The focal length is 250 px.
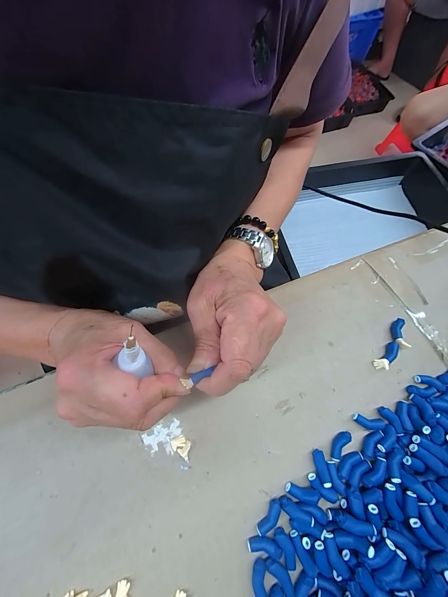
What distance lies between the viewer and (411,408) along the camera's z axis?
0.21 m

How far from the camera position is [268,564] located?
0.563ft

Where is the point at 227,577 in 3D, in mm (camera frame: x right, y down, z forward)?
(2, 194, 172)

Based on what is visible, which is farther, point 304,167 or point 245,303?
point 304,167

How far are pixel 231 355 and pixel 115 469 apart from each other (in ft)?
0.45

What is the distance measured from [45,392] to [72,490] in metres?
0.08

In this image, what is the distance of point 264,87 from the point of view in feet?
0.55

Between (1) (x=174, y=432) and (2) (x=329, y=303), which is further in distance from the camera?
(2) (x=329, y=303)

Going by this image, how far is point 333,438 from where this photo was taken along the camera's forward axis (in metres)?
0.21

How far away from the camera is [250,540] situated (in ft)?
0.58

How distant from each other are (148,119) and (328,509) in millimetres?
291

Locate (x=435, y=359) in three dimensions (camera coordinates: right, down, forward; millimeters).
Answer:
(203, 58, 238)

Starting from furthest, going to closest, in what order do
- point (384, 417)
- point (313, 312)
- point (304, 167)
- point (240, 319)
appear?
point (304, 167)
point (313, 312)
point (384, 417)
point (240, 319)

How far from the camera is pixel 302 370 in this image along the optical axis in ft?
0.75

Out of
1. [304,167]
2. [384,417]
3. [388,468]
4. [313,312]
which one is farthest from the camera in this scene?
[304,167]

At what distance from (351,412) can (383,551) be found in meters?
0.09

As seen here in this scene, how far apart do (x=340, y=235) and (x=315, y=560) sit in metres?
0.57

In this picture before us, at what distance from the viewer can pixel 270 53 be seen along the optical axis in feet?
0.52

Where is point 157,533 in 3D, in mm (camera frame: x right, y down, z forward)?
(-48, 171, 180)

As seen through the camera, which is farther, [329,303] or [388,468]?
[329,303]

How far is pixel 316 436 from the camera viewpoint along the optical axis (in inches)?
8.21

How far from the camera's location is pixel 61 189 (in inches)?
5.40

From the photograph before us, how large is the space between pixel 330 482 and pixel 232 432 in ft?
0.27
